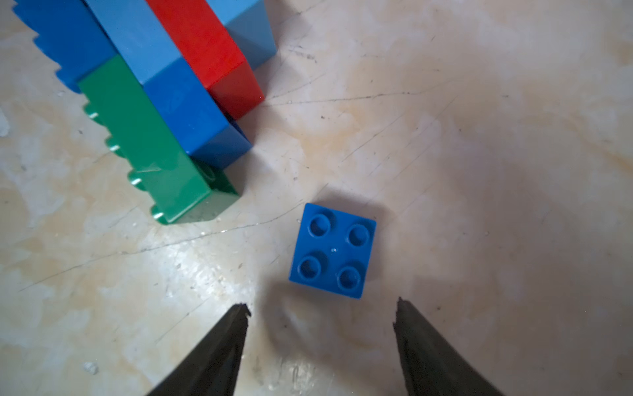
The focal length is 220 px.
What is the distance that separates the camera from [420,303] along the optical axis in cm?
11.3

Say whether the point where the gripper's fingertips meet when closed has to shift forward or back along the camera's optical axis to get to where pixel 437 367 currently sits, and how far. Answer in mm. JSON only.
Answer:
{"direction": "back", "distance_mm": 31}

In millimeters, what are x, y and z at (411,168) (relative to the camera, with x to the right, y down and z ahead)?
(49, -13, 118)

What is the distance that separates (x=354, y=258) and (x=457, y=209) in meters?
0.06

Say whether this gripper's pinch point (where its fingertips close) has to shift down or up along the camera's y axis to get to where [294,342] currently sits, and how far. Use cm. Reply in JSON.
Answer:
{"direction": "down", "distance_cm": 1.8}

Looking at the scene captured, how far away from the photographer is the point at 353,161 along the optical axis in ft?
0.39

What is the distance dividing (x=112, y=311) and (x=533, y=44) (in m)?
0.26

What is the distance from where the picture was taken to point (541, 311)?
113mm

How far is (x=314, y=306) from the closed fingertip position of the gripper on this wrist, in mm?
17

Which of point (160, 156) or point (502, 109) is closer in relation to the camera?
point (160, 156)

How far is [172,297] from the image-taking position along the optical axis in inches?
4.41

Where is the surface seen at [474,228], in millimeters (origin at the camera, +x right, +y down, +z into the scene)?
(81, 16, 116)

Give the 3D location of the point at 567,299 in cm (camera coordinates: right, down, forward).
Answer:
(12.7, 5.0, 11.3)

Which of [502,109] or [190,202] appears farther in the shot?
[502,109]

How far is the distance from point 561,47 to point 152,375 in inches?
10.65

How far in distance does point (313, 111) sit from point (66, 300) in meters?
0.15

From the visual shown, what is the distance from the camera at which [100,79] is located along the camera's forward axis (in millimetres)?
88

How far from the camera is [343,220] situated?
0.10 m

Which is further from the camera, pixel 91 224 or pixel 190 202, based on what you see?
pixel 91 224

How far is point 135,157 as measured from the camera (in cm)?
8.6

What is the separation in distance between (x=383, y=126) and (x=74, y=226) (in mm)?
168

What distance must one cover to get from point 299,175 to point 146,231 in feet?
0.28

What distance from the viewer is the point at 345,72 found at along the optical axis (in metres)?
0.12

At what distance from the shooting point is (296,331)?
11.1cm

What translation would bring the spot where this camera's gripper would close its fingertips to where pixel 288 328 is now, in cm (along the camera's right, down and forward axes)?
(-1.6, 1.2, 1.6)
